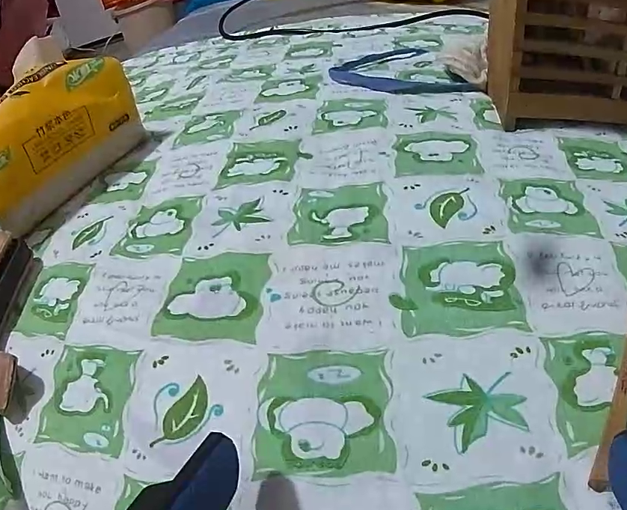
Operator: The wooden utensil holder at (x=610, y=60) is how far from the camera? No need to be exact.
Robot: 0.21 m.
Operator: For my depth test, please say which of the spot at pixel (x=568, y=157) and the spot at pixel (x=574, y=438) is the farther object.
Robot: The spot at pixel (x=568, y=157).
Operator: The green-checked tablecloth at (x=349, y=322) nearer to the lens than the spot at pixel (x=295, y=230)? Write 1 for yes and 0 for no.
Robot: 1
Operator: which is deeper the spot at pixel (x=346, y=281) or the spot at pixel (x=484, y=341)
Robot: The spot at pixel (x=346, y=281).
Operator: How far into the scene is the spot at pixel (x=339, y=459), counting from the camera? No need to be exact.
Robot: 0.12 m.
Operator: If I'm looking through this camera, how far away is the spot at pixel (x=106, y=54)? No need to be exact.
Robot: 1.99 m.
